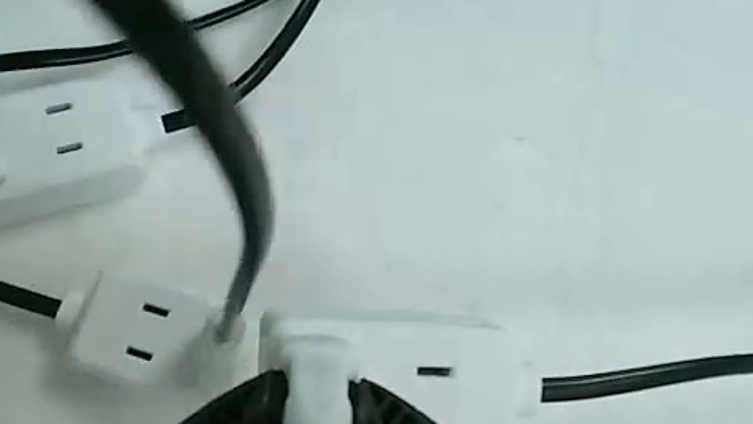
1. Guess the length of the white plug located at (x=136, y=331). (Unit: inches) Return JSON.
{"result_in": 2.0}
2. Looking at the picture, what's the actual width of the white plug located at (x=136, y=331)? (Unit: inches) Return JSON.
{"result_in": 1.0}
